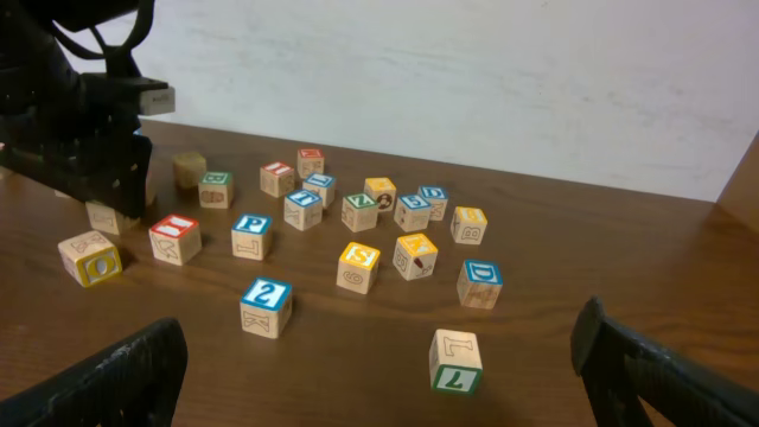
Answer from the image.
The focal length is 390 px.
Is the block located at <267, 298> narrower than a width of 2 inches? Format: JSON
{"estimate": true}
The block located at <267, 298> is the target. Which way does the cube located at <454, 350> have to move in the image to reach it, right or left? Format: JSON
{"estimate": "left"}
